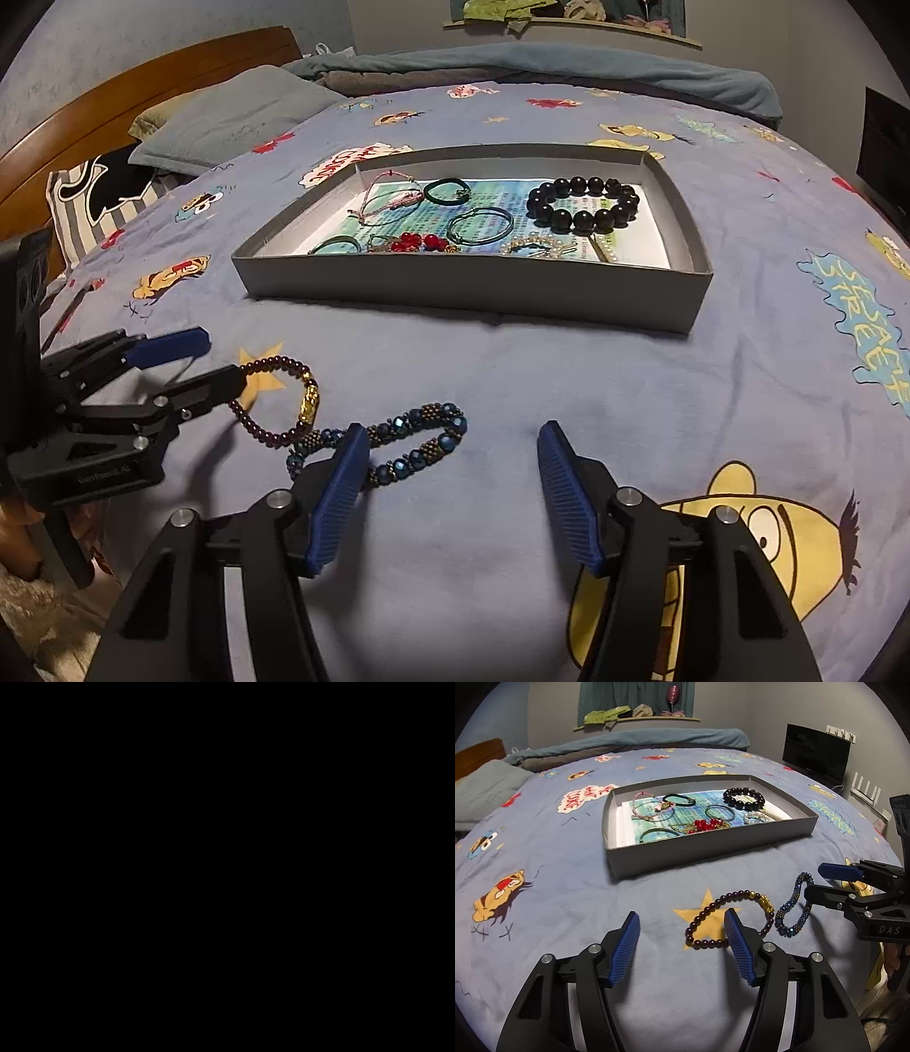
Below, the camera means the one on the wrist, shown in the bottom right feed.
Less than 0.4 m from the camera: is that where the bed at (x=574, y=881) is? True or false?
True
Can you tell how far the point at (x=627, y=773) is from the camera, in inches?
That's 17.7 in.
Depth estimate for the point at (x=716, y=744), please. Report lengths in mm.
It's about 990 mm away.
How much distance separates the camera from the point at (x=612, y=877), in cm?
Close to 16.2 cm.
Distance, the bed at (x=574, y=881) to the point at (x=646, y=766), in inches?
Straight line: 20.6 in.
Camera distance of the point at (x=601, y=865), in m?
About 0.175 m from the camera.
